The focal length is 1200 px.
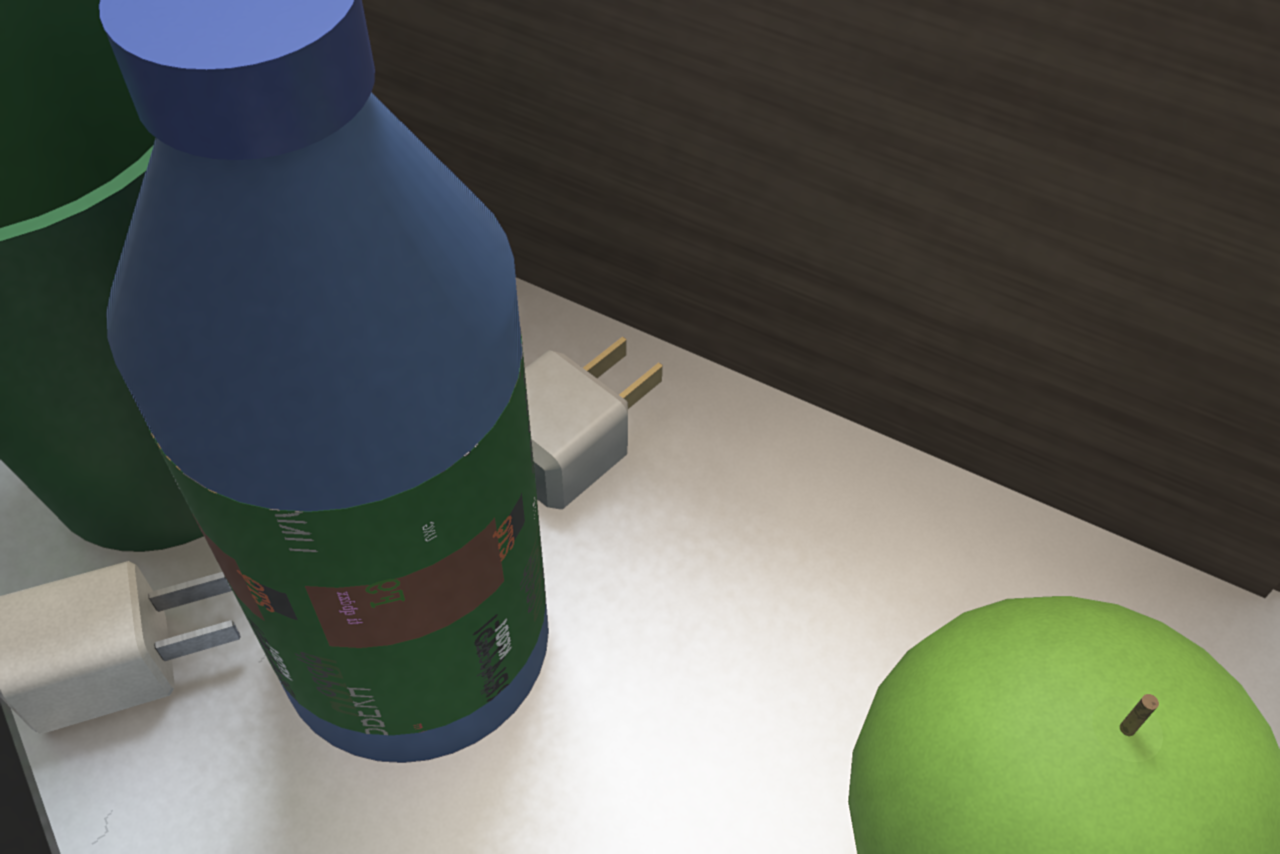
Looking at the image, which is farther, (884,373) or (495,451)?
(884,373)

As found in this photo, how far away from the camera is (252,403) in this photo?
162 millimetres

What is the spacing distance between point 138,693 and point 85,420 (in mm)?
61

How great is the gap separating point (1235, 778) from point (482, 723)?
0.469 feet

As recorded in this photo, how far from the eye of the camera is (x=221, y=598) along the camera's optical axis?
0.914 feet

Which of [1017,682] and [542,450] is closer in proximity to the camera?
[1017,682]

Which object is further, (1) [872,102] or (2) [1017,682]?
(1) [872,102]

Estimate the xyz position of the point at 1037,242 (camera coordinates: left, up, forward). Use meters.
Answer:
(-0.081, 0.037, 0.243)

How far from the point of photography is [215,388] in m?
0.162

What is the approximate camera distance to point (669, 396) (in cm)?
31.7

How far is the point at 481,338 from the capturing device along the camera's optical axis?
0.570 feet

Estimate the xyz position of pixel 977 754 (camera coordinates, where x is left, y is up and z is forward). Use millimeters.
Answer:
(-54, -52, 192)

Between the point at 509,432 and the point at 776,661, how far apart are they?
0.348 feet

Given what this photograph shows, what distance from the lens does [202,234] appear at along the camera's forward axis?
15.3 centimetres

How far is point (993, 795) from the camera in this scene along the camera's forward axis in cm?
18.8

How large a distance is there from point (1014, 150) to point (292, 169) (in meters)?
0.143

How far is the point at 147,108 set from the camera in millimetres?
142
